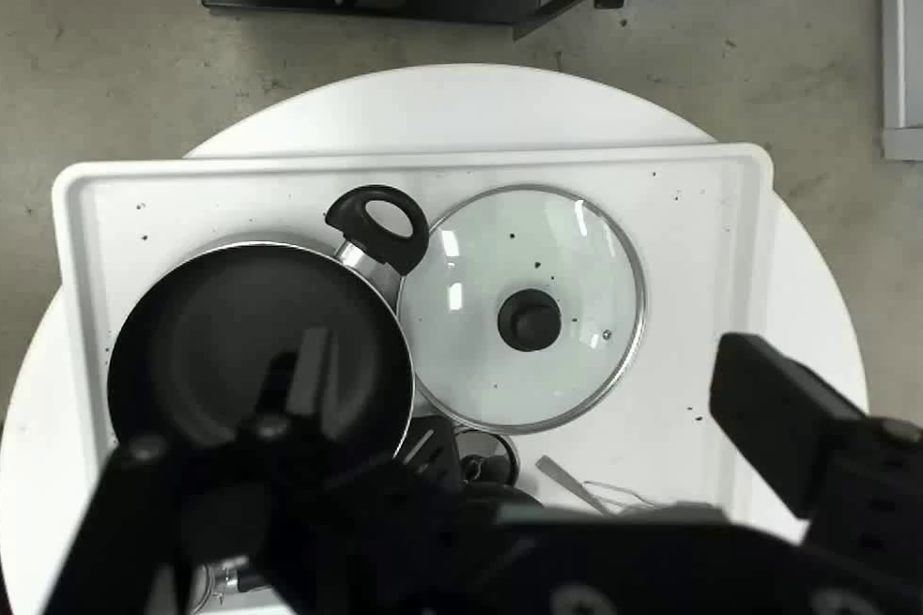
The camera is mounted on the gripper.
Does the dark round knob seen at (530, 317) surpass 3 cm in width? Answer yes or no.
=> Yes.
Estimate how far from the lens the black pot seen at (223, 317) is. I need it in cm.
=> 66.7 cm.
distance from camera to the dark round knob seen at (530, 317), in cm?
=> 65.2 cm.
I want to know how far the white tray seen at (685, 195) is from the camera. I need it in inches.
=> 26.3 in.
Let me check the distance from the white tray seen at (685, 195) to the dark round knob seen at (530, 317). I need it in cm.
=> 19.3 cm.
